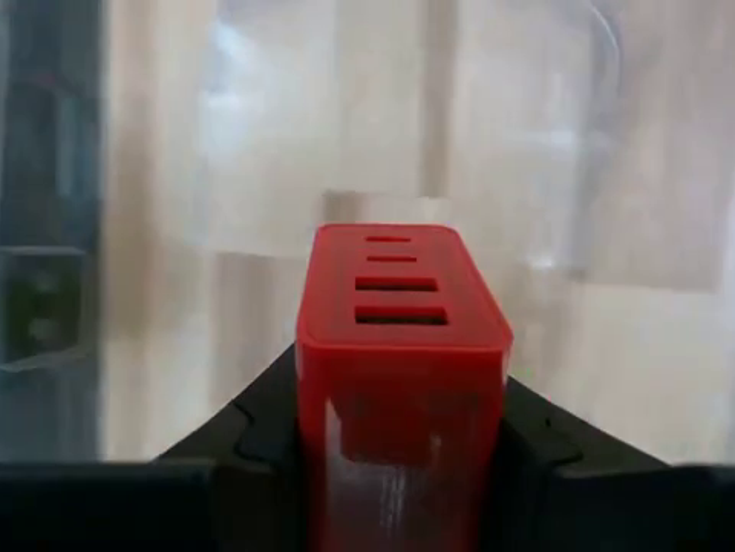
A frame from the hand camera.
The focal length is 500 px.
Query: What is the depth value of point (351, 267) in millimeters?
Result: 88
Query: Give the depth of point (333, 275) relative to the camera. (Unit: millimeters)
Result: 85
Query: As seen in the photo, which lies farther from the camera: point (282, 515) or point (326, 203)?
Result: point (326, 203)
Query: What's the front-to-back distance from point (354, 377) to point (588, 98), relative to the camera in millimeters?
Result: 106
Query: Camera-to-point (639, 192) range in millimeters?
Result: 169
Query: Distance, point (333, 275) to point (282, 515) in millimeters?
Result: 39
